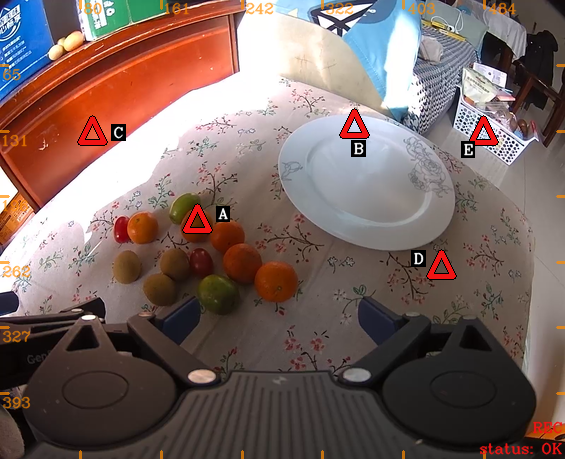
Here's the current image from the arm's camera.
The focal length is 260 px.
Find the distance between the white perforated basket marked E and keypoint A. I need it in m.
about 1.227m
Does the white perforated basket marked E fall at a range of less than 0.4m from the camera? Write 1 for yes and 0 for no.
0
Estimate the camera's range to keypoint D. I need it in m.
about 0.222m
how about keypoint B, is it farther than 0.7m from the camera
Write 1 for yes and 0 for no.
0
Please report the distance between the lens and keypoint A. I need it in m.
about 0.224m
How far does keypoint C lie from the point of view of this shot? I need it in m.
about 0.295m
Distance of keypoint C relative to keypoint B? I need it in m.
about 0.377m
